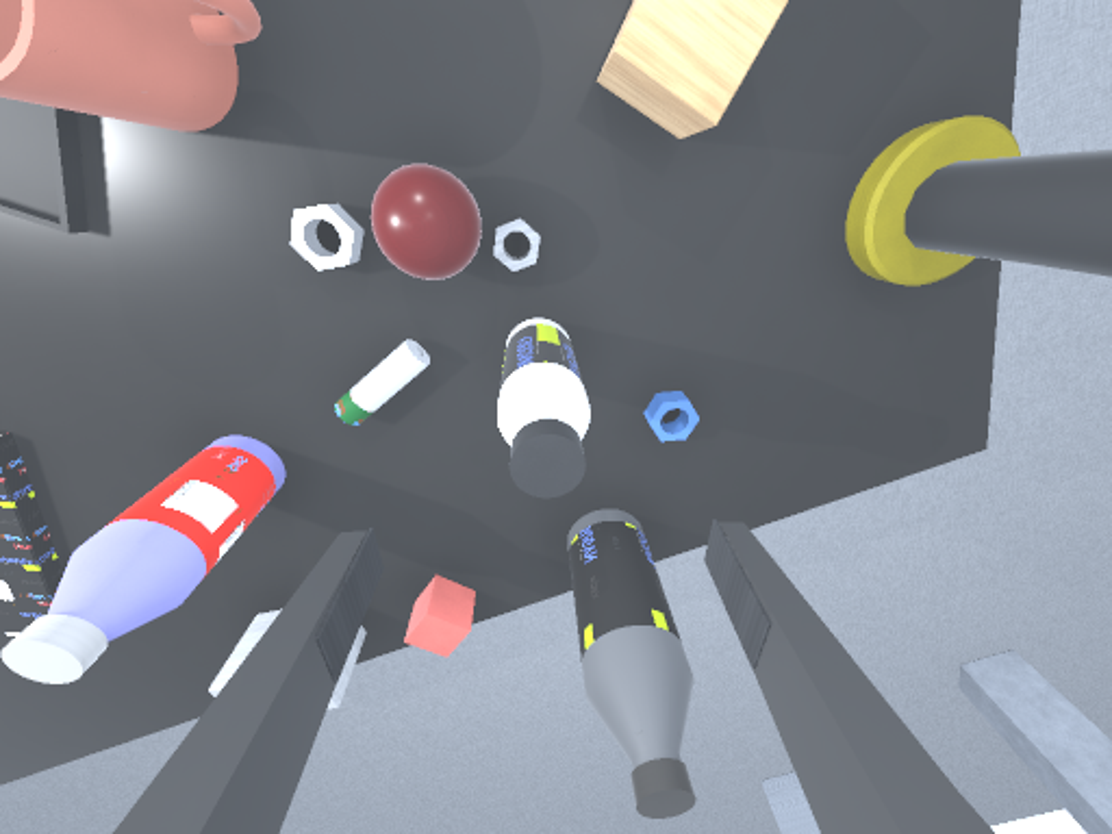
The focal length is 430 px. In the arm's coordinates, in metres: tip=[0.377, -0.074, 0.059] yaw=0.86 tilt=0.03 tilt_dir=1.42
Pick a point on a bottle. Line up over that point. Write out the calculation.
Bottle: pixel (544, 409)
Where the gripper would land: (540, 452)
Offset right in the picture ≈ 0.002 m
Offset up in the picture ≈ 0.008 m
Picture right, in the arm's axes = (cos(yaw), sin(yaw)) = (cos(0.86), sin(0.86)) = (0.652, 0.758)
Picture up, in the arm's axes = (-sin(yaw), cos(yaw)) = (-0.758, 0.652)
Move = offset right * picture right + offset up * picture up = 0.002 * (0.652, 0.758) + 0.008 * (-0.758, 0.652) = (-0.005, 0.007) m
Goal = tip + move = (0.377, -0.074) + (-0.005, 0.007) = (0.372, -0.067) m
Distance to move = sqrt((-0.005)^2 + 0.007^2) = 0.009 m
Lined up already (within 0.02 m)? 0.009 < 0.02, so yes
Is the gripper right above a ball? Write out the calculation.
Ball: pixel (426, 222)
Where the gripper would land: (540, 452)
Offset right in the picture ≈ -0.051 m
Offset up in the picture ≈ 0.076 m
Picture right, in the arm's axes = (cos(yaw), sin(yaw)) = (cos(0.86), sin(0.86)) = (0.652, 0.758)
Picture up, in the arm's axes = (-sin(yaw), cos(yaw)) = (-0.758, 0.652)
Move = offset right * picture right + offset up * picture up = -0.051 * (0.652, 0.758) + 0.076 * (-0.758, 0.652) = (-0.091, 0.011) m
Goal = tip + move = (0.377, -0.074) + (-0.091, 0.011) = (0.286, -0.063) m
Distance to move = sqrt((-0.091)^2 + 0.011^2) = 0.092 m
Lined up (within 0.02 m)? 0.092 >= 0.02, so no
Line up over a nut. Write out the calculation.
Nut: pixel (511, 259)
Where the gripper would land: (540, 452)
Offset right in the picture ≈ -0.013 m
Offset up in the picture ≈ 0.055 m
Picture right, in the arm's axes = (cos(yaw), sin(yaw)) = (cos(0.86), sin(0.86)) = (0.652, 0.758)
Picture up, in the arm's axes = (-sin(yaw), cos(yaw)) = (-0.758, 0.652)
Move = offset right * picture right + offset up * picture up = -0.013 * (0.652, 0.758) + 0.055 * (-0.758, 0.652) = (-0.050, 0.026) m
Goal = tip + move = (0.377, -0.074) + (-0.050, 0.026) = (0.327, -0.048) m
Distance to move = sqrt((-0.050)^2 + 0.026^2) = 0.056 m
Lined up already (within 0.02 m)? 0.056 >= 0.02, so no
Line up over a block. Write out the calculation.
Block: pixel (687, 57)
Where the gripper would land: (540, 452)
Offset right in the picture ≈ 0.068 m
Offset up in the picture ≈ 0.140 m
Picture right, in the arm's axes = (cos(yaw), sin(yaw)) = (cos(0.86), sin(0.86)) = (0.652, 0.758)
Picture up, in the arm's axes = (-sin(yaw), cos(yaw)) = (-0.758, 0.652)
Move = offset right * picture right + offset up * picture up = 0.068 * (0.652, 0.758) + 0.140 * (-0.758, 0.652) = (-0.062, 0.143) m
Goal = tip + move = (0.377, -0.074) + (-0.062, 0.143) = (0.315, 0.069) m
Distance to move = sqrt((-0.062)^2 + 0.143^2) = 0.156 m
Lined up already (within 0.02 m)? 0.156 >= 0.02, so no
